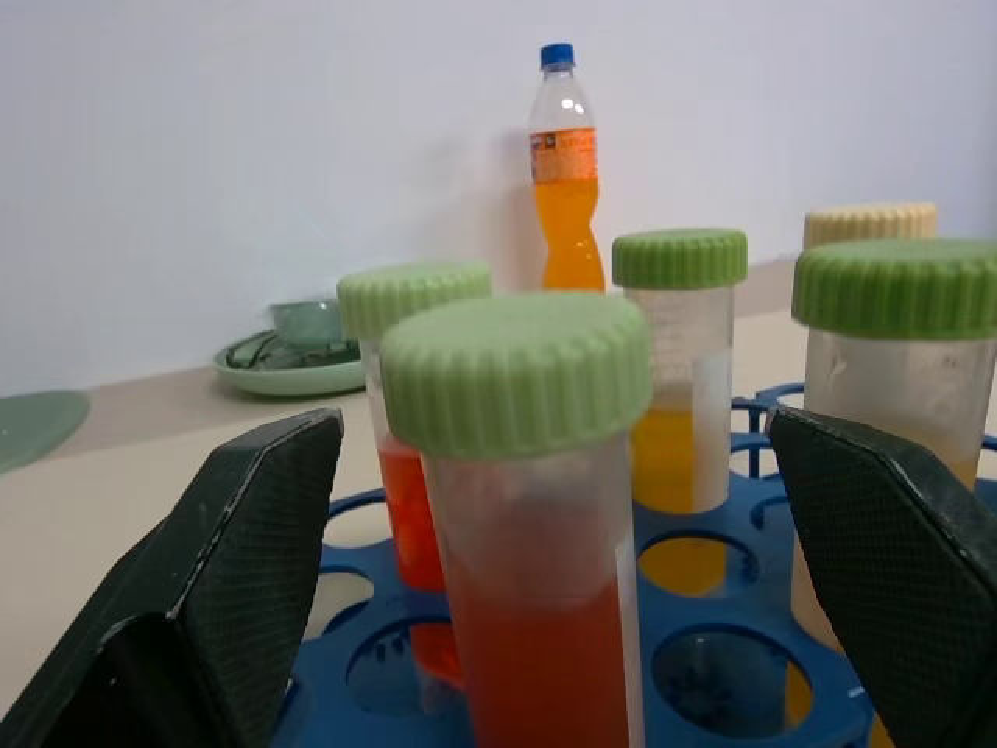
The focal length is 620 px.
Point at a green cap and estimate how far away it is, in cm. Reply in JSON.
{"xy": [527, 374], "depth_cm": 7.2}
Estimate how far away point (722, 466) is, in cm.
17.1
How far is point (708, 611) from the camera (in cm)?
13.0
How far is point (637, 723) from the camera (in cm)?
10.0
